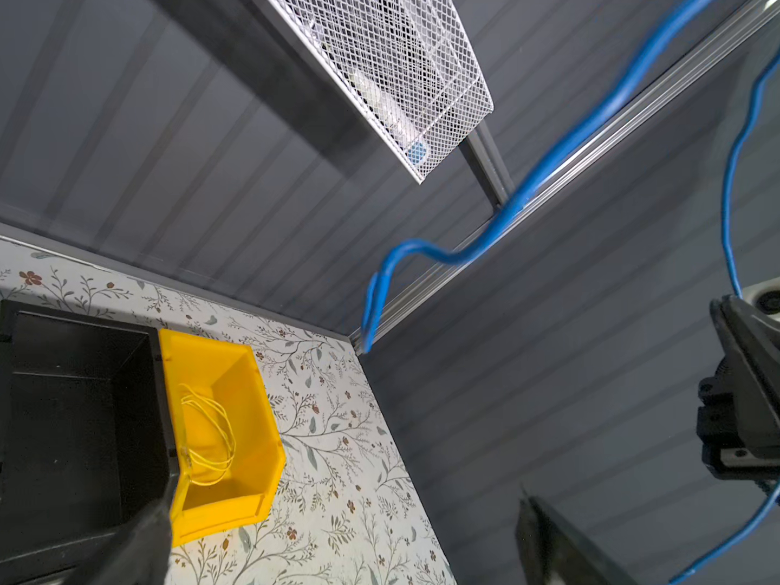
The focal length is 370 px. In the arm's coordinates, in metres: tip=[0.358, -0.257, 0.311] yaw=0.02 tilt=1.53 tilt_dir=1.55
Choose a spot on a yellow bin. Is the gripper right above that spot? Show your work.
Yellow bin: pixel (194, 361)
Spot straight below the gripper: below the picture
Offset right in the picture ≈ -0.004 m
Offset up in the picture ≈ 0.284 m
Picture right, in the arm's axes = (cos(yaw), sin(yaw)) = (cos(0.02), sin(0.02)) = (1.000, 0.020)
Picture up, in the arm's axes = (-sin(yaw), cos(yaw)) = (-0.020, 1.000)
Move = offset right * picture right + offset up * picture up = -0.004 * (1.000, 0.020) + 0.284 * (-0.020, 1.000) = (-0.010, 0.284) m
Goal = tip + move = (0.358, -0.257) + (-0.010, 0.284) = (0.348, 0.027) m
Distance to move = sqrt((-0.010)^2 + 0.284^2) = 0.284 m
Lined up (within 0.02 m)? 0.284 >= 0.02, so no
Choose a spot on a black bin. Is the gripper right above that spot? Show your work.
Black bin: pixel (78, 424)
Spot straight below the gripper: below the picture
Offset right in the picture ≈ -0.058 m
Offset up in the picture ≈ 0.189 m
Picture right, in the arm's axes = (cos(yaw), sin(yaw)) = (cos(0.02), sin(0.02)) = (1.000, 0.020)
Picture up, in the arm's axes = (-sin(yaw), cos(yaw)) = (-0.020, 1.000)
Move = offset right * picture right + offset up * picture up = -0.058 * (1.000, 0.020) + 0.189 * (-0.020, 1.000) = (-0.062, 0.188) m
Goal = tip + move = (0.358, -0.257) + (-0.062, 0.188) = (0.296, -0.069) m
Distance to move = sqrt((-0.062)^2 + 0.188^2) = 0.198 m
Lined up (within 0.02 m)? 0.198 >= 0.02, so no
